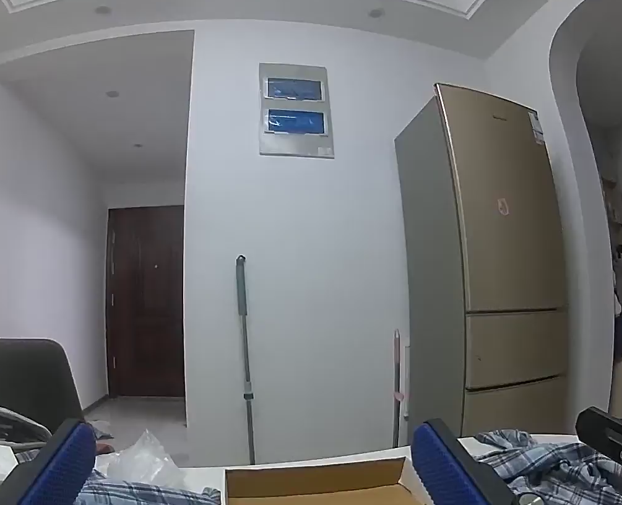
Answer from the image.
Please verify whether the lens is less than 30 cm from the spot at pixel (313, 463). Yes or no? No.
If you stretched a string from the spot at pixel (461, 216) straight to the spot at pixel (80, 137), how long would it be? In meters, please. 3.001
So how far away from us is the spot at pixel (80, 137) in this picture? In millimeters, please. 2723
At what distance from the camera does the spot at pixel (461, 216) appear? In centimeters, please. 119.5
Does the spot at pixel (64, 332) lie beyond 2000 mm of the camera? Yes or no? Yes.
